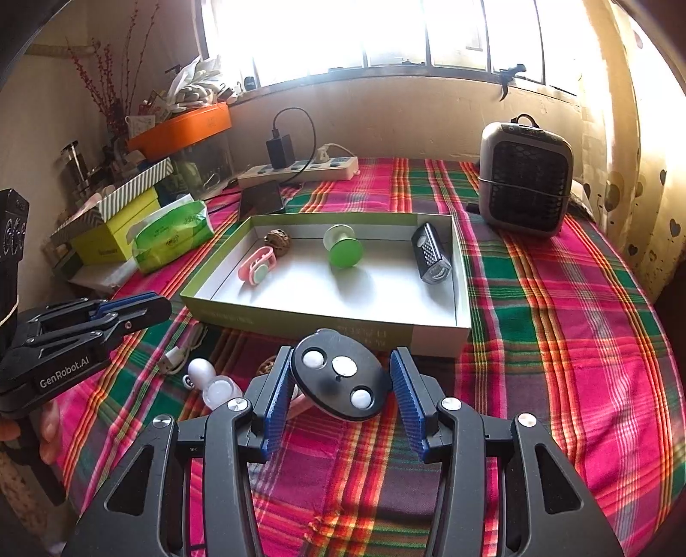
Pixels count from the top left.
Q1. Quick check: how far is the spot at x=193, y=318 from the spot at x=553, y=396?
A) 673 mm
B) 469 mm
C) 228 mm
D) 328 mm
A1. D) 328 mm

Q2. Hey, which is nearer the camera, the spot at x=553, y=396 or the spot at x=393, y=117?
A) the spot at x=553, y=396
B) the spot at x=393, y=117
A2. A) the spot at x=553, y=396

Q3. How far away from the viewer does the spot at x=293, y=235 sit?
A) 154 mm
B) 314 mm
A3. B) 314 mm

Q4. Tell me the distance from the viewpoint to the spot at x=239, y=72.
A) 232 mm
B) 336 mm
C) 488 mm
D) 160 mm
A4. C) 488 mm

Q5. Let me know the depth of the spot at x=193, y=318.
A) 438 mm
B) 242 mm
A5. B) 242 mm

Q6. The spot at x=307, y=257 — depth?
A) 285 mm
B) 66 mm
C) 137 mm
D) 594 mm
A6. A) 285 mm

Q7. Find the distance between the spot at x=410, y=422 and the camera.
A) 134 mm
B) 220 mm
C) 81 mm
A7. C) 81 mm

